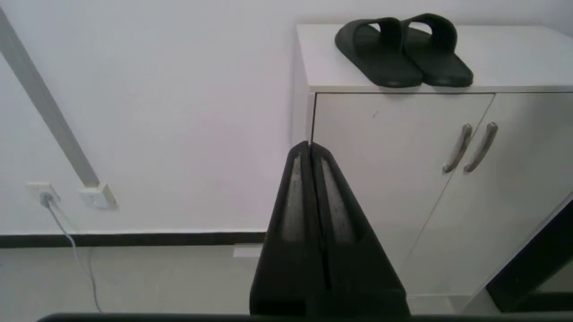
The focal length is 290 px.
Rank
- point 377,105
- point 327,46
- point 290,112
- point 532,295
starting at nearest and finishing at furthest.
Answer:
1. point 377,105
2. point 327,46
3. point 290,112
4. point 532,295

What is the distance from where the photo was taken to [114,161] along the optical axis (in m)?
0.865

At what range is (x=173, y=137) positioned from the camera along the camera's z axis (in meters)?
0.821

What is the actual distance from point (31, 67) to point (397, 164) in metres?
0.834

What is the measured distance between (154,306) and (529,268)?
4.042 feet

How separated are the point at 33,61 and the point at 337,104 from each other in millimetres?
715

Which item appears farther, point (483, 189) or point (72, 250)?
point (72, 250)

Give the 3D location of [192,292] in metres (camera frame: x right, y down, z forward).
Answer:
(-0.320, 0.451, 1.024)

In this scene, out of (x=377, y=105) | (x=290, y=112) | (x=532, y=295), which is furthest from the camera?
(x=532, y=295)

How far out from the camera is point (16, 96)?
2.367ft

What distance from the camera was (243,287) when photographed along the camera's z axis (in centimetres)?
102.8

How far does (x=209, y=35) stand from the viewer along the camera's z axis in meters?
0.659

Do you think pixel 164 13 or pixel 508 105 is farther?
pixel 164 13

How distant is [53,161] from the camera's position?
85.5cm

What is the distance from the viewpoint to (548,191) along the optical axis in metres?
0.605

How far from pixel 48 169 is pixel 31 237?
382 millimetres

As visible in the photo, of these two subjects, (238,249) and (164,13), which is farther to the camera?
(238,249)

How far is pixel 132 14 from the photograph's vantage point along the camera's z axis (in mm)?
624

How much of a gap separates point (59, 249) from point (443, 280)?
1.340 meters

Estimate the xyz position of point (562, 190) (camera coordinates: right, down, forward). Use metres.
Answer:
(0.588, 0.054, 0.605)

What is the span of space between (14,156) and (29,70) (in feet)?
1.028

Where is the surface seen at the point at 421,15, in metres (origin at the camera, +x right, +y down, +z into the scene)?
(0.228, -0.246, 0.478)

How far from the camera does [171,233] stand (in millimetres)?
1086
